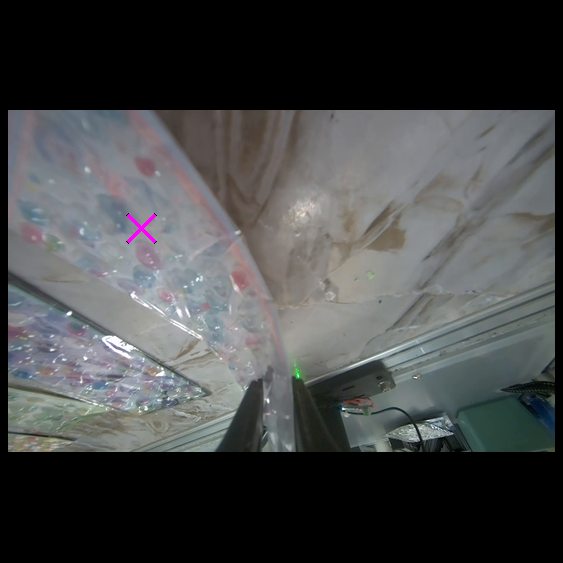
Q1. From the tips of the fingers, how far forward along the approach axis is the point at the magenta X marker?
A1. Around 0.8 inches forward.

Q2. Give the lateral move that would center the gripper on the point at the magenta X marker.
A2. It's 2.4 inches left.

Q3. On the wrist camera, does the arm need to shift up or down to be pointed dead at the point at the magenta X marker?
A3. Move up in the image.

